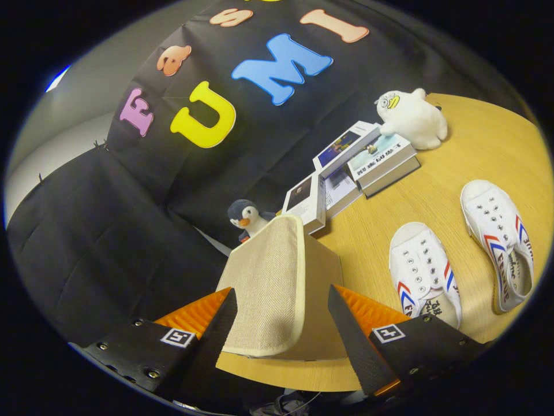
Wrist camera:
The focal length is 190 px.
Q: how far apart the white duck plush at pixel (414, 118) and the light wood-grain worktop at pixel (426, 208)
Tell me briefly.
A: Close to 24.2 centimeters.
Q: How far is the point at (127, 208) from where the picture was taken? Answer in a sentence.
A: The point at (127, 208) sits about 79.3 centimeters away.
Q: Depth of the white duck plush at pixel (414, 118) from the viewer? Tell me briefly.
A: Maybe 30.2 centimeters.
Q: Between the light wood-grain worktop at pixel (426, 208) and the point at (377, 91), which is further from where the shot was taken? Answer in a sentence.
A: The point at (377, 91) is the farther one.
Q: the depth at the point at (290, 96)? Answer in a sentence.
A: It's 66.5 centimeters away.
Q: distance camera the point at (417, 211)
Answer in a sentence.
A: The depth is 29.2 centimeters.
Q: Need to know how much deeper the point at (257, 136) is than the point at (427, 156). Tell me briefly.
A: Looks like 45.7 centimeters.
Q: Estimate the camera's range to the point at (127, 223). Answer in a sentence.
A: It's roughly 75.7 centimeters from the lens.
